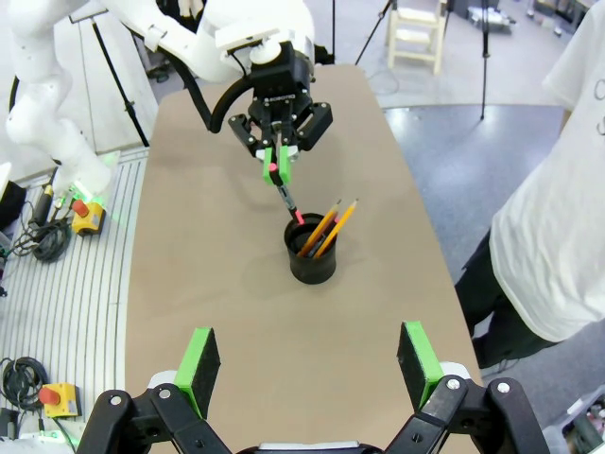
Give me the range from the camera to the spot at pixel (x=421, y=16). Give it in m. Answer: 2.194 m
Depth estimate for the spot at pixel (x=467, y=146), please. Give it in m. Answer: 2.034 m
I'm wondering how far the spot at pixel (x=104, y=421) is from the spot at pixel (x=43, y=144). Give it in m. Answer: 0.896 m
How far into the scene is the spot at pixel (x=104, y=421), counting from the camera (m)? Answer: 0.076 m
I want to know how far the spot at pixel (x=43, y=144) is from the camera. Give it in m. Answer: 0.672 m
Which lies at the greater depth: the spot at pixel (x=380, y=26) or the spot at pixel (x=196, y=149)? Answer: the spot at pixel (x=380, y=26)
